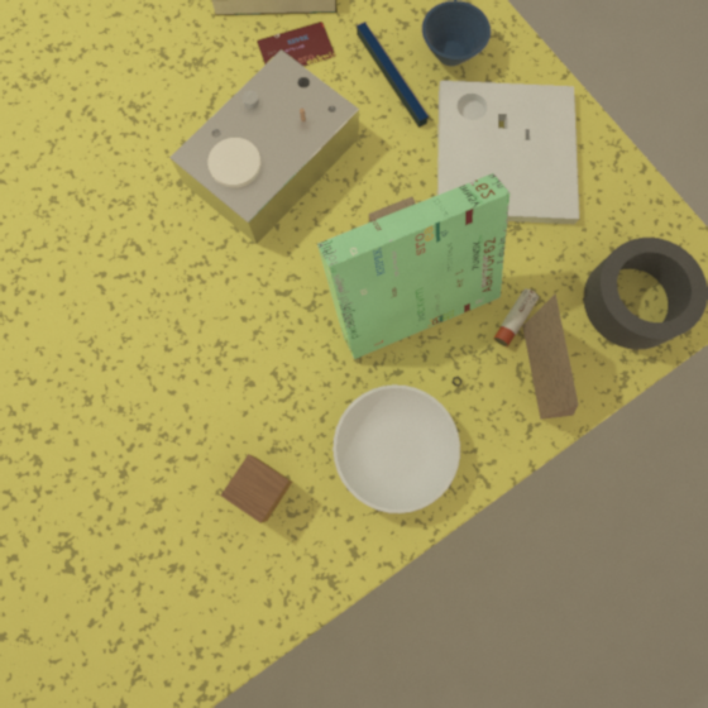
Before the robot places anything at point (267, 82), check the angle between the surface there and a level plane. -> roughly 0 deg
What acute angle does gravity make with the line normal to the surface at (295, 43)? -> roughly 0 deg
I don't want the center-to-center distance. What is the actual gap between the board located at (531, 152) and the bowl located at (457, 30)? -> roughly 0.8 inches
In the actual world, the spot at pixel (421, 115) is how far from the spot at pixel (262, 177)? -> roughly 8.2 inches
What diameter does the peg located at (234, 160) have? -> roughly 2.2 inches
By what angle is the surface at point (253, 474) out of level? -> roughly 0 deg
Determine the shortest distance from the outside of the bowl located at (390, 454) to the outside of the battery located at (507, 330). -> roughly 3.9 inches
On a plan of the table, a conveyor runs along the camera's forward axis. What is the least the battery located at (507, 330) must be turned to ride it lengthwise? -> roughly 33 deg
